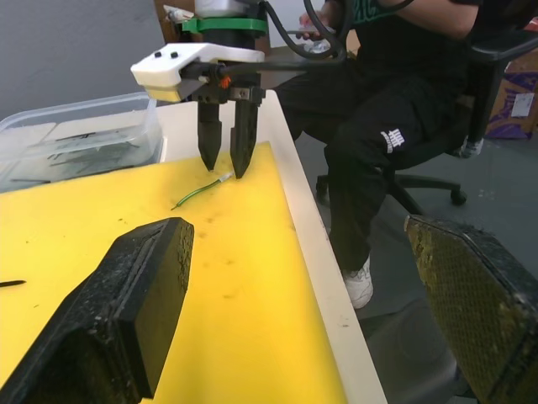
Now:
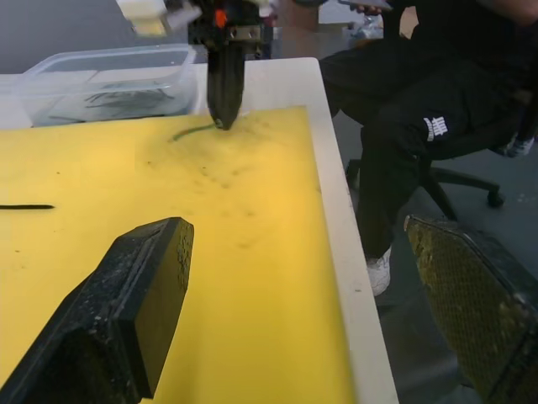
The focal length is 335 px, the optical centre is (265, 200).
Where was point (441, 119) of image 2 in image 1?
[397, 131]
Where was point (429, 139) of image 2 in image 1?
[389, 151]
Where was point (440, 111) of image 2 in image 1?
[394, 124]
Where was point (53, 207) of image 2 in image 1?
[24, 282]
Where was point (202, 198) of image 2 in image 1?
hidden
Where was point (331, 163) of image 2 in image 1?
[301, 197]
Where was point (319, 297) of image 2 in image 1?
[306, 337]
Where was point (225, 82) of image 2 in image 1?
moved
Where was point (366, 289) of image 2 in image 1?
[349, 320]
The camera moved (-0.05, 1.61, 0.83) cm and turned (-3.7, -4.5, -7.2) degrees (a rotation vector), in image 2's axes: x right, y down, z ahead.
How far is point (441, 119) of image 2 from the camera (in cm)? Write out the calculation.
Match in image 1: (397, 131)
Lens distortion: small
With the camera's turn undone = (397, 131) rotated by (3.7, 4.5, 7.2) degrees = (440, 125)
Disparity in y = 125 - 119 = 6 px, too small to triangulate
Estimated depth ≈ 86.3 cm
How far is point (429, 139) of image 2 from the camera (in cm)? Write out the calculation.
Match in image 1: (389, 151)
Lens distortion: small
With the camera's turn undone = (389, 151) rotated by (3.7, 4.5, 7.2) degrees = (428, 145)
Disparity in y = 145 - 139 = 6 px, too small to triangulate
Estimated depth ≈ 86.6 cm
